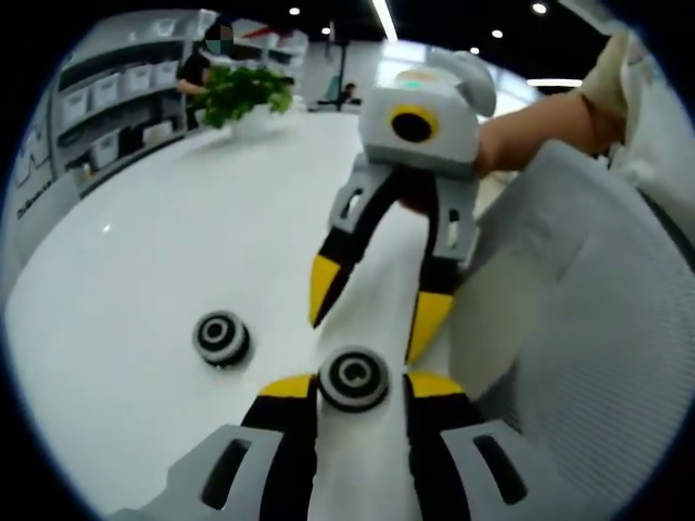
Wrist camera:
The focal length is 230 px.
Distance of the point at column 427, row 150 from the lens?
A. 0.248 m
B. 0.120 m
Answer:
B.
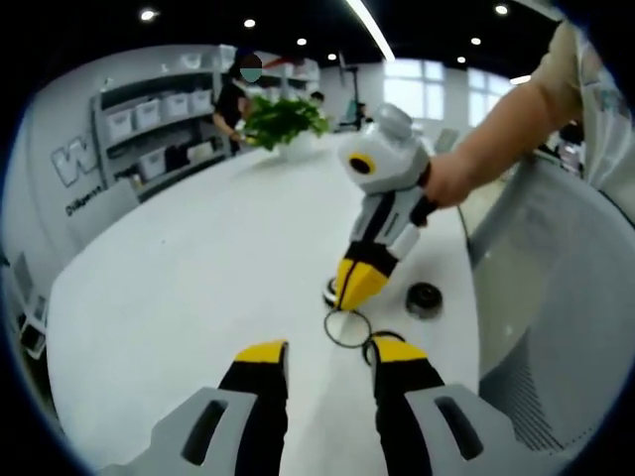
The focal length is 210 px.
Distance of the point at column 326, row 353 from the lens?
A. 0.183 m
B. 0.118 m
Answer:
A.
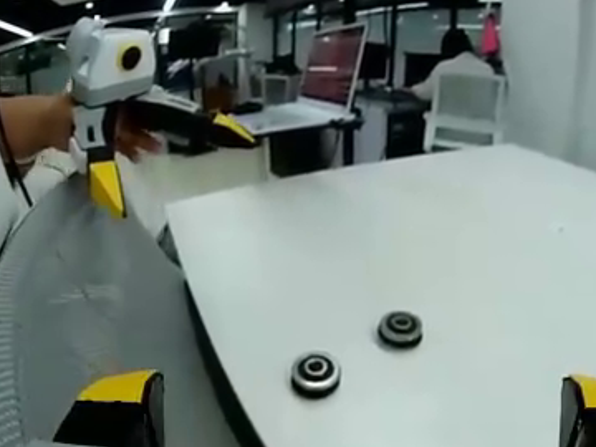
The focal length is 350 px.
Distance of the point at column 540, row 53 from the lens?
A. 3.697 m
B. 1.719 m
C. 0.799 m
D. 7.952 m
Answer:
B.
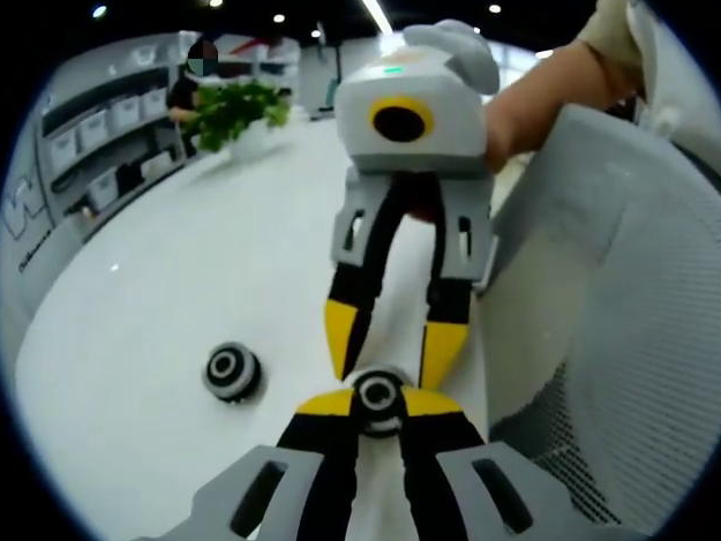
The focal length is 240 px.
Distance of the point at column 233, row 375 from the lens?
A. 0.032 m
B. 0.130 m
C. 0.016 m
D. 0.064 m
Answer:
B.
